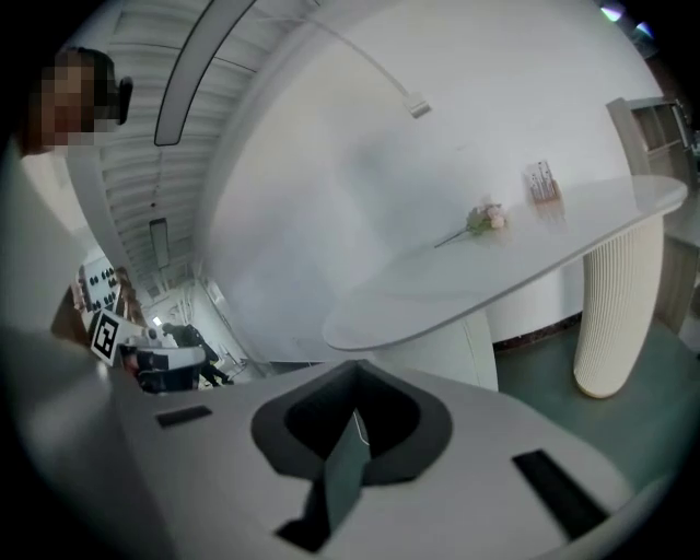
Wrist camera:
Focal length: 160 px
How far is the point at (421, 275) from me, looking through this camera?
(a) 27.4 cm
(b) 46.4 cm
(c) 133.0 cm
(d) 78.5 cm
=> b
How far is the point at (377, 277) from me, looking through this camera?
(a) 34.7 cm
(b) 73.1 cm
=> b
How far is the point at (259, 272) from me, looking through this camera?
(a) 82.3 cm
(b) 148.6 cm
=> b
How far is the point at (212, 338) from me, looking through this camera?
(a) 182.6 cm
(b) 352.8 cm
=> b
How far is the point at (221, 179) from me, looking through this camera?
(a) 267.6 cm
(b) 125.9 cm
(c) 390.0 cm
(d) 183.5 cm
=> b
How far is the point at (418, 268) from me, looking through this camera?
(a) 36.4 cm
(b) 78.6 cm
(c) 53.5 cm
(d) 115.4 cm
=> c
